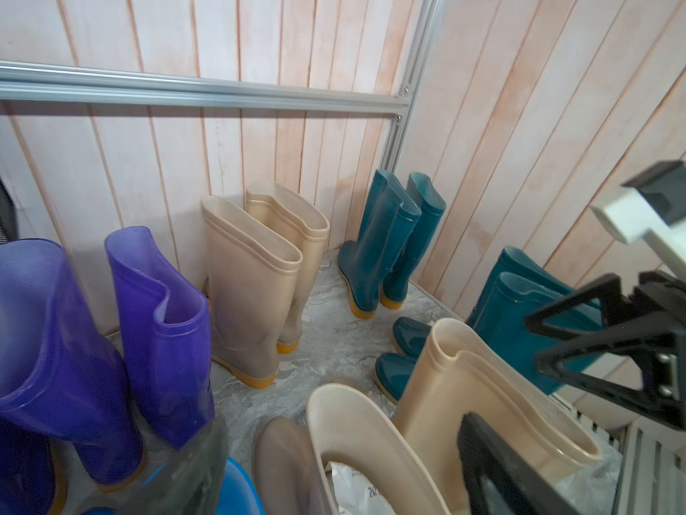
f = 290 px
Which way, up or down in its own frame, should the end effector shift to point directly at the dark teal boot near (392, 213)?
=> down
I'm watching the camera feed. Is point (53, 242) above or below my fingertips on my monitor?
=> above
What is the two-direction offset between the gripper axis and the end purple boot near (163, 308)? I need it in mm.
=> 153 left, 54 down
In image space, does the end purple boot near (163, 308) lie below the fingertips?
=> no
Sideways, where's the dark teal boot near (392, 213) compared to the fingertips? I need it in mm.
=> 86 right
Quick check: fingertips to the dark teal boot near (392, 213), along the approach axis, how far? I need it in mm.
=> 427
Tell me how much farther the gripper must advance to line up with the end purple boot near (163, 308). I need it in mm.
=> 140
